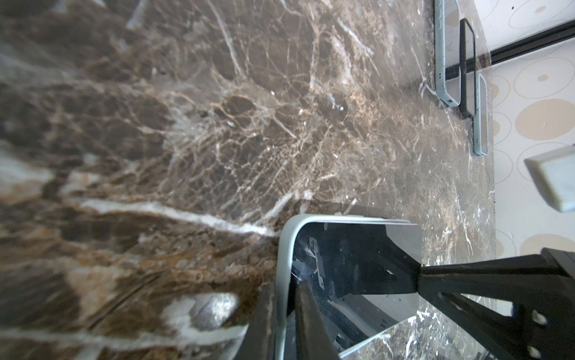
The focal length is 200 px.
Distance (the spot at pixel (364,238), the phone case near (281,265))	6.5 cm.
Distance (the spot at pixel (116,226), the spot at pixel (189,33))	7.3 cm.
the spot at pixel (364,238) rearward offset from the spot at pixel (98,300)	7.0 cm.
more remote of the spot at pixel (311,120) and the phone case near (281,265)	The spot at pixel (311,120).
